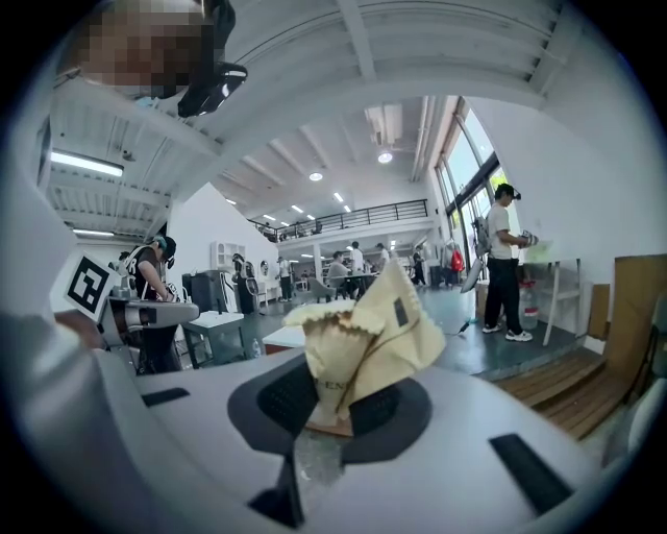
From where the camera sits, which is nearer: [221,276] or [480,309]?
[480,309]

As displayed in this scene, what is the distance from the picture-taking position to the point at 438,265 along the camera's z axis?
553.2cm

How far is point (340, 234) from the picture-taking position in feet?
23.269

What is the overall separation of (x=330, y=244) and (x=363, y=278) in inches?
197.01

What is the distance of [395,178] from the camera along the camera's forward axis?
6.562 m

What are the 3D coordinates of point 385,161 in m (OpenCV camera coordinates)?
(1.887, -4.204, 5.246)

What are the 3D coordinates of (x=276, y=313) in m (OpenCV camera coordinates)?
(-1.474, 1.091, 3.643)

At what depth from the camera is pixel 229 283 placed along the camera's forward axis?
8.880 feet

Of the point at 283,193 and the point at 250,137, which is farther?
the point at 283,193

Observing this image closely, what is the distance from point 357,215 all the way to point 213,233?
585.6cm

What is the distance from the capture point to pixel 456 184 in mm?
3763

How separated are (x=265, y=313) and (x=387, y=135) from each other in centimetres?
668.1

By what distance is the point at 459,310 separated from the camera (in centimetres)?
231.0

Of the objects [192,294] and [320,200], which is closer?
[192,294]

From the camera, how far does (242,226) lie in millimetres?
4442

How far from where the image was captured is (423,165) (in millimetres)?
5249

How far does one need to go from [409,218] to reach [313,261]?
5125 mm
